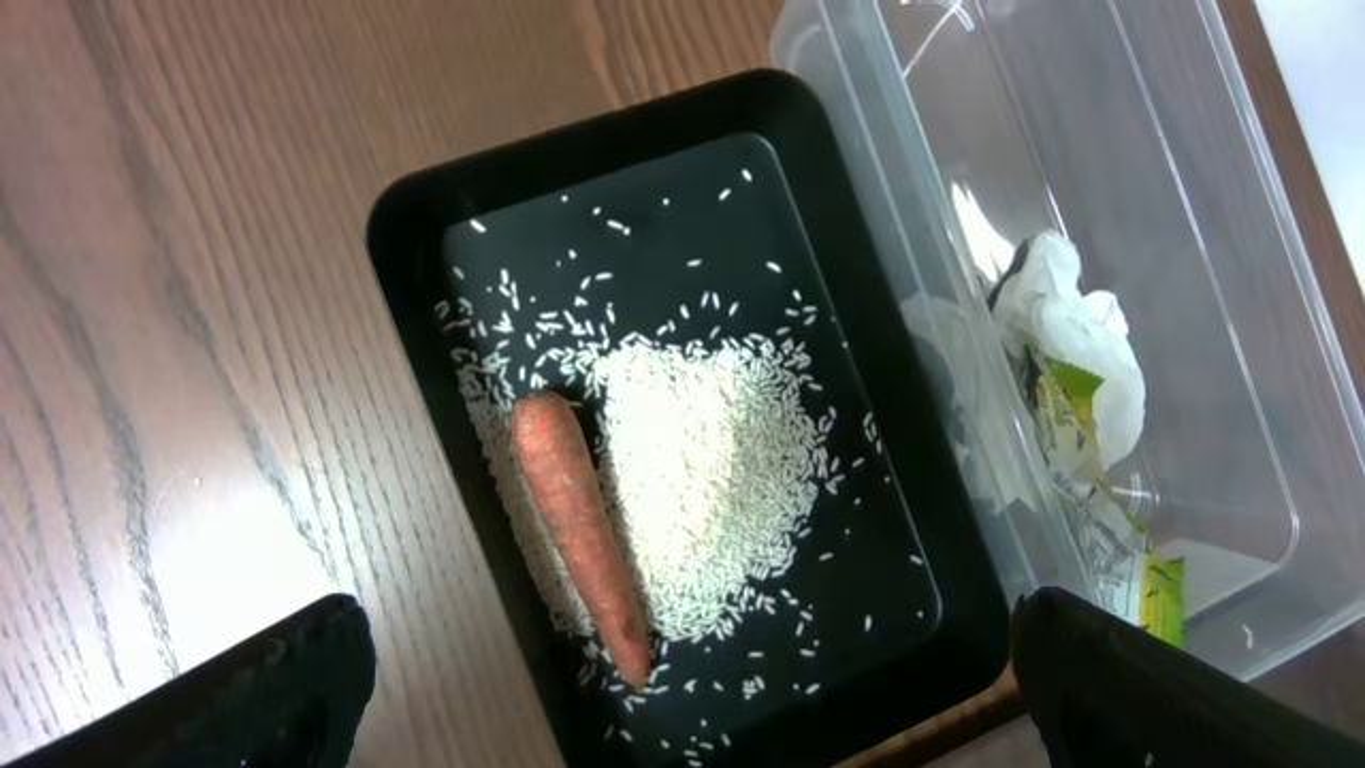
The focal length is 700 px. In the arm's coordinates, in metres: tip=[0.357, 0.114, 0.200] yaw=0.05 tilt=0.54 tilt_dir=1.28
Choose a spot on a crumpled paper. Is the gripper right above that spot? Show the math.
Crumpled paper: pixel (1067, 329)
Spot straight below the gripper: (595, 491)
Gap right in the picture ~ 0.208 m
Gap up in the picture ~ 0.070 m
Picture right, in the arm's axes = (cos(yaw), sin(yaw)) = (cos(0.05), sin(0.05)) = (0.999, 0.050)
Picture up, in the arm's axes = (-sin(yaw), cos(yaw)) = (-0.050, 0.999)
Move = gap right * picture right + gap up * picture up = 0.208 * (0.999, 0.050) + 0.070 * (-0.050, 0.999) = (0.204, 0.080) m
New position = tip + move = (0.357, 0.114) + (0.204, 0.080) = (0.561, 0.194) m
Length of the move = sqrt(0.204**2 + 0.080**2) = 0.219 m
Lined up (within 0.02 m)? 0.219 >= 0.02, so no
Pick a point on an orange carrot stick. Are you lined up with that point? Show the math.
Orange carrot stick: pixel (587, 536)
Spot straight below the gripper: (595, 491)
Gap right in the picture ~ -0.003 m
Gap up in the picture ~ -0.018 m
Picture right, in the arm's axes = (cos(yaw), sin(yaw)) = (cos(0.05), sin(0.05)) = (0.999, 0.050)
Picture up, in the arm's axes = (-sin(yaw), cos(yaw)) = (-0.050, 0.999)
Move = gap right * picture right + gap up * picture up = -0.003 * (0.999, 0.050) + (-0.018) * (-0.050, 0.999) = (-0.002, -0.018) m
New position = tip + move = (0.357, 0.114) + (-0.002, -0.018) = (0.355, 0.096) m
Length of the move = sqrt((-0.002)**2 + (-0.018)**2) = 0.018 m
Lined up (within 0.02 m)? 0.018 < 0.02, so yes
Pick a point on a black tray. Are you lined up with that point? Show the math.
Black tray: pixel (416, 222)
Spot straight below the gripper: (595, 491)
Gap right in the picture ~ -0.073 m
Gap up in the picture ~ 0.108 m
Picture right, in the arm's axes = (cos(yaw), sin(yaw)) = (cos(0.05), sin(0.05)) = (0.999, 0.050)
Picture up, in the arm's axes = (-sin(yaw), cos(yaw)) = (-0.050, 0.999)
Move = gap right * picture right + gap up * picture up = -0.073 * (0.999, 0.050) + 0.108 * (-0.050, 0.999) = (-0.078, 0.104) m
New position = tip + move = (0.357, 0.114) + (-0.078, 0.104) = (0.279, 0.218) m
Length of the move = sqrt((-0.078)**2 + 0.104**2) = 0.130 m
Lined up (within 0.02 m)? 0.130 >= 0.02, so no
